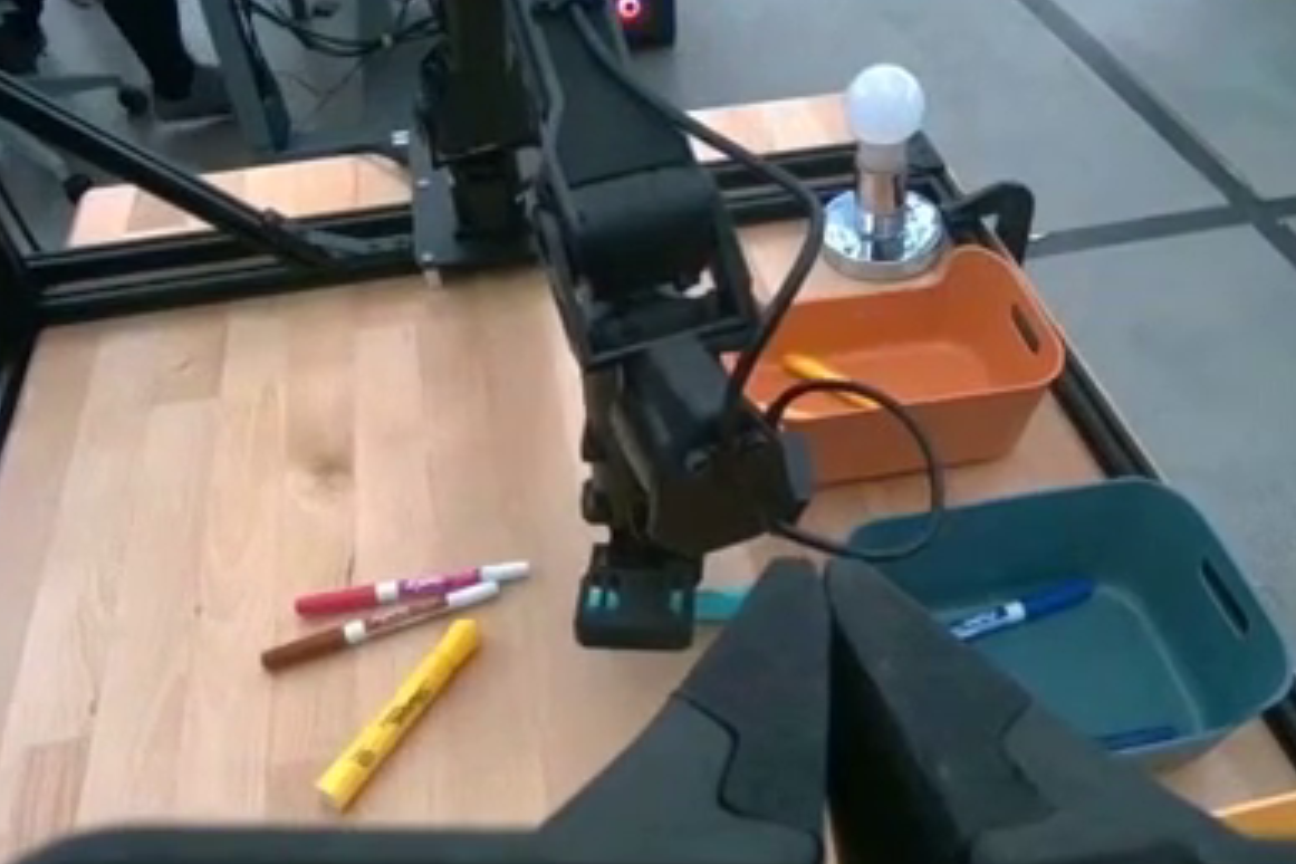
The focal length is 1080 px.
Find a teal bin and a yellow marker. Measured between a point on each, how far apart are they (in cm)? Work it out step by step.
Teal bin: at (1153, 664), depth ≈ 58.5 cm
Yellow marker: at (430, 678), depth ≈ 57.5 cm
Offset in the image plane ≈ 39.1 cm
Depth offset = 58.5 − 57.5 = 1.0 cm
Distance = √(offset in the image plane² + depth offset²) = √(39.1² + 1.0²) = 39.1 cm
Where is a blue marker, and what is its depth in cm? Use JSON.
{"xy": [1056, 597], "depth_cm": 61.2}
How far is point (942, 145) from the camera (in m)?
2.517
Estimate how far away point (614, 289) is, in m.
0.447
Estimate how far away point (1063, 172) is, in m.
2.436
